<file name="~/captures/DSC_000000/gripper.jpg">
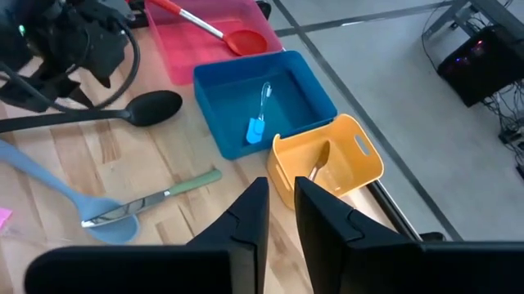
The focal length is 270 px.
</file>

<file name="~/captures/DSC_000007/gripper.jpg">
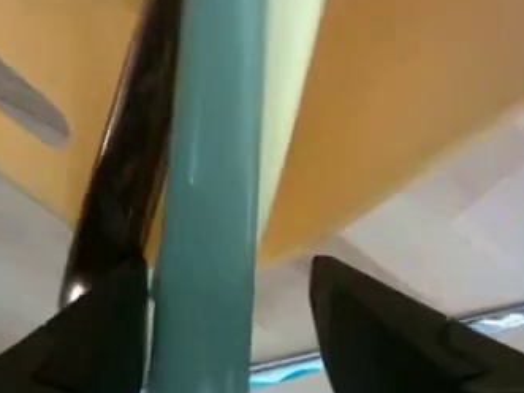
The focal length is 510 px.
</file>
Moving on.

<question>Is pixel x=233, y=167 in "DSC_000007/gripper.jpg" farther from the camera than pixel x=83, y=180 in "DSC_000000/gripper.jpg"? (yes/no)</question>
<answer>No</answer>
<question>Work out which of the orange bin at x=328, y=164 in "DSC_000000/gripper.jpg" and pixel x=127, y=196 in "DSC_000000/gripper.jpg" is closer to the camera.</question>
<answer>pixel x=127, y=196 in "DSC_000000/gripper.jpg"</answer>
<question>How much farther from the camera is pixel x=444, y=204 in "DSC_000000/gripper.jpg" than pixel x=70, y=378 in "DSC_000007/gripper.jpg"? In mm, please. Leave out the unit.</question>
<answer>1683</answer>
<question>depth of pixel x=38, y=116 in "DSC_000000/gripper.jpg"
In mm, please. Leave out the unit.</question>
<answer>422</answer>
